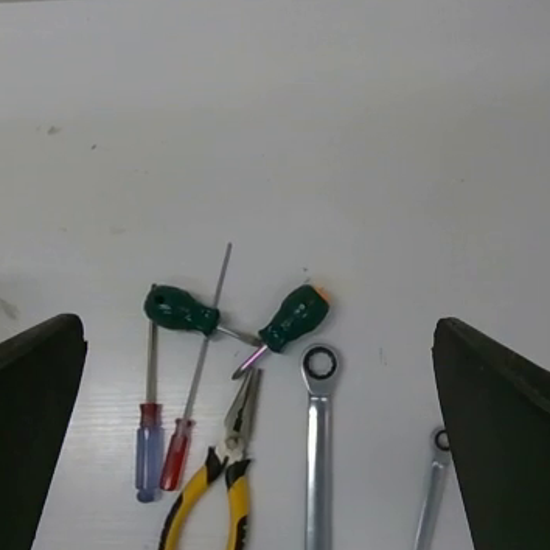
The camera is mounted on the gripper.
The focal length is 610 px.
Input: Which horizontal direction in the frame leads the blue-handled near 146,454 to the long silver wrench near 316,490?
Output: right
Input: For a robot that picked up the long silver wrench near 316,490, which way would it carry it to reach the red-handled screwdriver near 177,454, left or right in the frame?
Output: left
